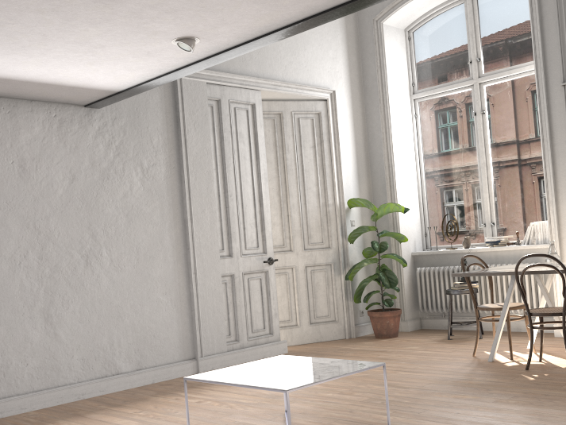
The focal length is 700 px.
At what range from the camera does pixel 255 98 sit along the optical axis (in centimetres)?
753

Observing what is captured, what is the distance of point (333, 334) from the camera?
8171mm

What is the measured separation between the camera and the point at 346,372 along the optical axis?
12.8 feet

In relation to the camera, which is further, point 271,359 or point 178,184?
point 178,184

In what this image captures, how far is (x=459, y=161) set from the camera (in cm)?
858

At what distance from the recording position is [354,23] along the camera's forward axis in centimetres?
889

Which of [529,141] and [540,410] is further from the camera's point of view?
[529,141]

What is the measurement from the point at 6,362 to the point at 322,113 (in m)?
4.63

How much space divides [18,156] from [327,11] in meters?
2.82

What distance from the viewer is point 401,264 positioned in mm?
8148

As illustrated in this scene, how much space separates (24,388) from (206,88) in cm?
334

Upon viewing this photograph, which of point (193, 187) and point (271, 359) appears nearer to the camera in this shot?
point (271, 359)

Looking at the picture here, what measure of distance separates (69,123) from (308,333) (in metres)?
3.70

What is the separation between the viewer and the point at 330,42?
27.9ft

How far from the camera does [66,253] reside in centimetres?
572

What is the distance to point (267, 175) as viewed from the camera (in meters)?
8.03

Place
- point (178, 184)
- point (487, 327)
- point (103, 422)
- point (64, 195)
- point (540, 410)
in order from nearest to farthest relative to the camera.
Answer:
point (540, 410) → point (103, 422) → point (64, 195) → point (178, 184) → point (487, 327)

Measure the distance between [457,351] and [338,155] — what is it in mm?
2749

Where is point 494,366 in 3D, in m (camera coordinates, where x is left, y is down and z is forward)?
(-1.75, 1.28, 5.90)

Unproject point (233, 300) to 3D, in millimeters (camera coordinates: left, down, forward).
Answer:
(497, 889, 7056)

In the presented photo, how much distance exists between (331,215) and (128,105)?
296cm

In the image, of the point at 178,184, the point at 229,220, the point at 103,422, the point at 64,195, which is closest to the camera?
the point at 103,422

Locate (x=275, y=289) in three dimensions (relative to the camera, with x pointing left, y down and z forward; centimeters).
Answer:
(9, 82, 748)
